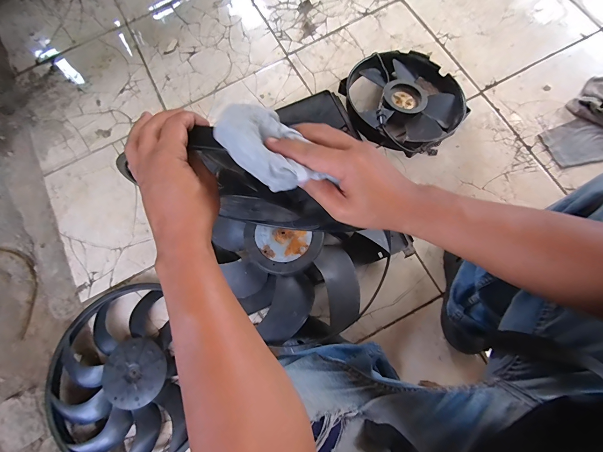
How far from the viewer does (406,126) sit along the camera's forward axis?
728 millimetres

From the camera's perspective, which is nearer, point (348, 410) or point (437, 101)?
point (348, 410)

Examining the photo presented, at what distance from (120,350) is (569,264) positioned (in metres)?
0.809

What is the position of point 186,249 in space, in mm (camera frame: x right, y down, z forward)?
(-103, 21, 263)

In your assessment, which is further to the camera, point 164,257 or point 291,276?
point 291,276

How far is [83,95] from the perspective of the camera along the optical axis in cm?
86.6

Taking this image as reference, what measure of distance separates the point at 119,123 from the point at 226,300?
82.9cm

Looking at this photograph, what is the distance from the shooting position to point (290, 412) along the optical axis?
9.28 inches

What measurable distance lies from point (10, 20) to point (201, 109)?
0.667m

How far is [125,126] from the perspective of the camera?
2.788 feet

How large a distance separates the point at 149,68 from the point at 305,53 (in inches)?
18.56

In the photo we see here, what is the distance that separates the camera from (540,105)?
778 millimetres

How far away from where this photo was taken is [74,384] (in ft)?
2.212

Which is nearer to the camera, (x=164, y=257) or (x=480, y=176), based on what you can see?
(x=164, y=257)

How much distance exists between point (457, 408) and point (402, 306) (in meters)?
0.364

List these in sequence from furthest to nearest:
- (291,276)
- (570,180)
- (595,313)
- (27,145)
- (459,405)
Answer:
(27,145), (570,180), (291,276), (459,405), (595,313)

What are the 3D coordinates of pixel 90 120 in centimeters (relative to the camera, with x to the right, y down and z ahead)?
(-60.6, -30.4, 84.9)

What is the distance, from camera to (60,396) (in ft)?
2.161

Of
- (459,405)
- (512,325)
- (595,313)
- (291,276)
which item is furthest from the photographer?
(291,276)

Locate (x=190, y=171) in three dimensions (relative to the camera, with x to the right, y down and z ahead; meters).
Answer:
(-0.102, -0.050, 0.271)

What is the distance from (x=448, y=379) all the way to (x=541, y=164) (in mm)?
569

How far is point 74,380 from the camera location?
2.218ft

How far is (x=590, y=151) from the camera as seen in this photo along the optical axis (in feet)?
2.360
